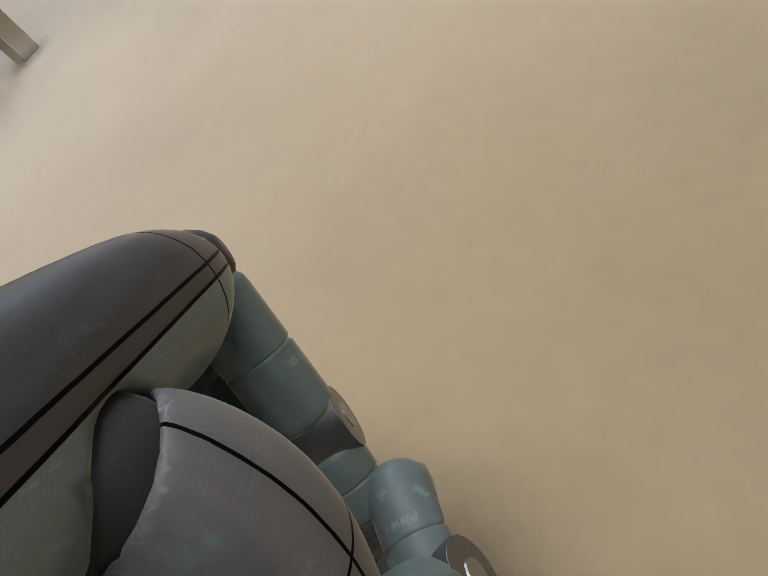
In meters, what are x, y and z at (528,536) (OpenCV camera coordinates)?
(0.045, 0.077, 0.187)

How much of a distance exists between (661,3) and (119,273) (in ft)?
0.97

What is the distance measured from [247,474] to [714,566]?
13.9 centimetres

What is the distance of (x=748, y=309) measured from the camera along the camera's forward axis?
193 millimetres

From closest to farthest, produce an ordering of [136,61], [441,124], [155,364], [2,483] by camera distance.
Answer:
[2,483], [155,364], [441,124], [136,61]

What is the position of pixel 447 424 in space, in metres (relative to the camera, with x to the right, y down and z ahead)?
(0.023, 0.050, 0.223)

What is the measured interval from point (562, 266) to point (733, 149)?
7.7 centimetres

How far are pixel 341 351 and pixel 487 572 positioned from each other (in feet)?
0.46

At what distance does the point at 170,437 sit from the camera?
0.271 ft

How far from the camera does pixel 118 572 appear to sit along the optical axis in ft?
0.25

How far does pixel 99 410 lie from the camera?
3.17 inches

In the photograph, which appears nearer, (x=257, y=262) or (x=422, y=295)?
(x=422, y=295)

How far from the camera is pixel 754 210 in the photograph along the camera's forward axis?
21.1cm

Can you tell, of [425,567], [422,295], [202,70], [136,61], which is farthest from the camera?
[136,61]

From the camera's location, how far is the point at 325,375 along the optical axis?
266 millimetres

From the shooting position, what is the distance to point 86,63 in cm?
75.6

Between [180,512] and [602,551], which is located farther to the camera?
[602,551]

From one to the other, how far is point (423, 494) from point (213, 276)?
73 millimetres

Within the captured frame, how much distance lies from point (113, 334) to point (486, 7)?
0.35m

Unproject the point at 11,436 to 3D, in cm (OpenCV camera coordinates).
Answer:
(-4.1, 1.6, 6.7)

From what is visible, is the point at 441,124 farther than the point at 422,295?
Yes

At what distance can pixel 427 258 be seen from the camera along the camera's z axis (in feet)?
0.91

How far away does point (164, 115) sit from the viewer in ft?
1.74
